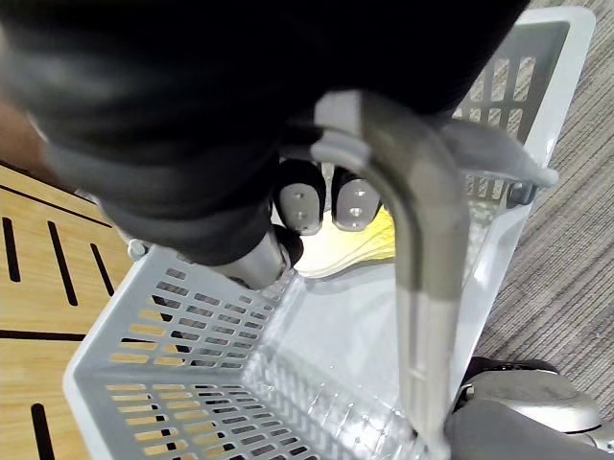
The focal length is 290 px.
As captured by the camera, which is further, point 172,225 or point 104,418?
point 104,418

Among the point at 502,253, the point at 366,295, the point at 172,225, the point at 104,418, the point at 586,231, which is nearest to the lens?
the point at 172,225

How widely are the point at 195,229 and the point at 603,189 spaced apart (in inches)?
29.60

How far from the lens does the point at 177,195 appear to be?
6.2 cm

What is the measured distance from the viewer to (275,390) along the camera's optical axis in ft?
1.178

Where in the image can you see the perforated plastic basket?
(164, 354)

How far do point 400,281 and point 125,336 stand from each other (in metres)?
0.279

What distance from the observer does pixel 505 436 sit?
5.53 inches

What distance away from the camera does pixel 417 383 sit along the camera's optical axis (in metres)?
0.085

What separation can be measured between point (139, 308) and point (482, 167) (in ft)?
0.947

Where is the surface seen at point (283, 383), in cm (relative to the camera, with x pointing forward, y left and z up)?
(35.8, 2.0, -17.7)

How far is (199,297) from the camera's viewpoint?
1.009 ft

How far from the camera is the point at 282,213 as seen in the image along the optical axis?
107 mm

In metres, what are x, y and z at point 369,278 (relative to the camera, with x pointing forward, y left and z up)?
(0.364, -0.089, -0.047)

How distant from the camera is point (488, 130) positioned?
7.8cm

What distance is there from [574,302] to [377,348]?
435 millimetres

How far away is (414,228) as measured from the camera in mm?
61

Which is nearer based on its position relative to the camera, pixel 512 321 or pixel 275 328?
pixel 275 328
